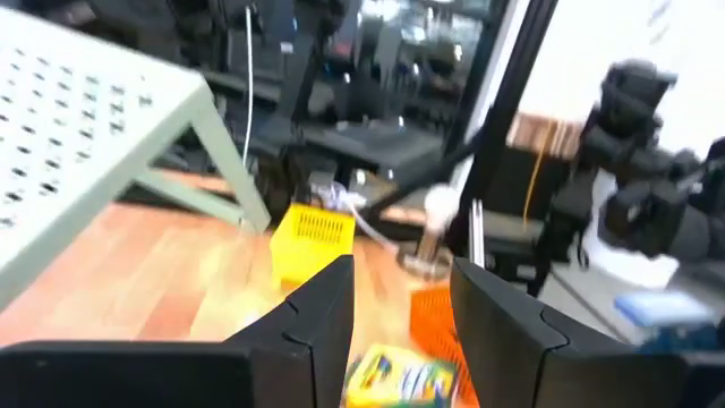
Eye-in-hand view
The alignment correction needed for the orange basket at (434, 336) in the end effector's frame is 70 millimeters to the right and 237 millimeters down.
The axial distance from the jaws to the orange basket at (434, 336) is 259 millimeters.
